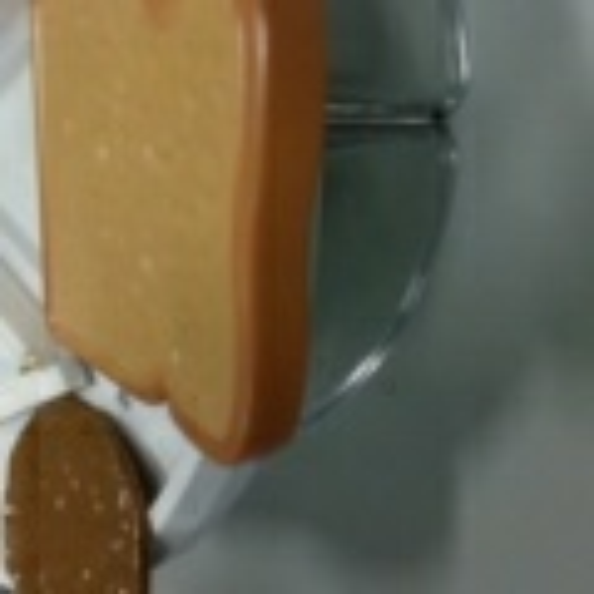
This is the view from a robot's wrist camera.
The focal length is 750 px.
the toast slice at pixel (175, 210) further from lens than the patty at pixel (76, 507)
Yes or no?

no

